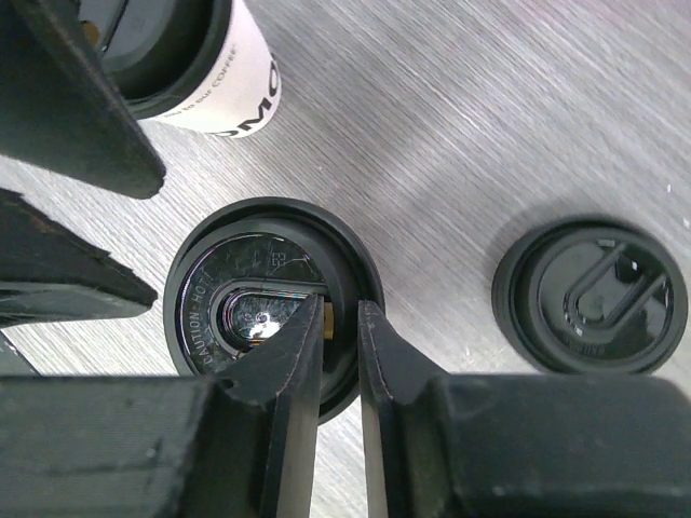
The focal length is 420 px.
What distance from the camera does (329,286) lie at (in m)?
0.141

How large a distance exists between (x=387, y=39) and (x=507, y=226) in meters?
0.133

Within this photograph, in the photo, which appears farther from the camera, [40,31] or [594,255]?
[594,255]

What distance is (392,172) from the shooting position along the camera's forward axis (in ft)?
0.845

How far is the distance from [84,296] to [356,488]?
23.9 centimetres

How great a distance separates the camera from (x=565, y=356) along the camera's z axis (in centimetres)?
20.1

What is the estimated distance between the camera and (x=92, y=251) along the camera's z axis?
87 millimetres

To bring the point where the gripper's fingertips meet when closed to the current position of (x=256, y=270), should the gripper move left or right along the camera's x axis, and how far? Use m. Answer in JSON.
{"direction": "left", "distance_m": 0.029}

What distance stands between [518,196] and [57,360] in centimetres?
33.5

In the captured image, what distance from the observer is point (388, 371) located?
0.269ft

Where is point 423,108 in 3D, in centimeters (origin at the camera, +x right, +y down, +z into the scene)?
(4.6, -9.0, 25.2)

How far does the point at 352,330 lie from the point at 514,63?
0.195 meters

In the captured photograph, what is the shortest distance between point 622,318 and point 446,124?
140 millimetres

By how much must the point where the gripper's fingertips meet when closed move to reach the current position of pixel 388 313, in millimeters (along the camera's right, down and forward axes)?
(28, 16, 114)

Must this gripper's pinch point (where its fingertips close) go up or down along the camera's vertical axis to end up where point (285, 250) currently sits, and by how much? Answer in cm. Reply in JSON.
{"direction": "up", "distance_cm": 2.1}

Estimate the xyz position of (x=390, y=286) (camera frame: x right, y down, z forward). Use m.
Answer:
(0.027, 0.017, 0.262)

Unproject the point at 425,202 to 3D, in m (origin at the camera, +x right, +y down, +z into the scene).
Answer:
(0.047, -0.034, 0.256)

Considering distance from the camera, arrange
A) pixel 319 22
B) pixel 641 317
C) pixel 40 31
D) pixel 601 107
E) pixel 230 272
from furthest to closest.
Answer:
pixel 319 22 → pixel 601 107 → pixel 641 317 → pixel 230 272 → pixel 40 31

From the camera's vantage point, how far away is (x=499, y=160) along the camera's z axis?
247 mm

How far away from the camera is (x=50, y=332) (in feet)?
0.997

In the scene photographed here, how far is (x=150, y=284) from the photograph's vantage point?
0.288 metres

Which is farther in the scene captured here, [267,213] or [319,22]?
[319,22]

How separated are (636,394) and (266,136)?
262mm

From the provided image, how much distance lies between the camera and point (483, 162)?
249 millimetres

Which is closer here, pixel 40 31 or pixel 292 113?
pixel 40 31

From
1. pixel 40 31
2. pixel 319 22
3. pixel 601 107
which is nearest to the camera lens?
pixel 40 31

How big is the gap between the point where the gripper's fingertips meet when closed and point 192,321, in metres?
0.054
